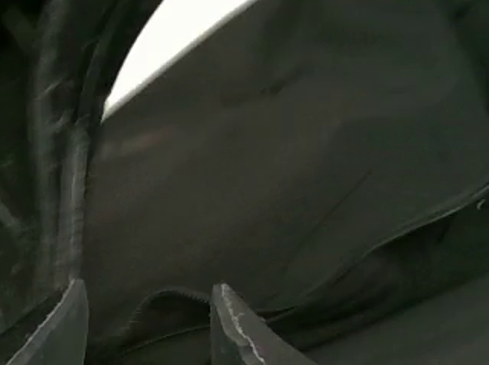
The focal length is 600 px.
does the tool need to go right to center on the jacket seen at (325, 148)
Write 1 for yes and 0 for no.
1
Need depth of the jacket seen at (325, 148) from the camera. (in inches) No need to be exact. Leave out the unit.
15
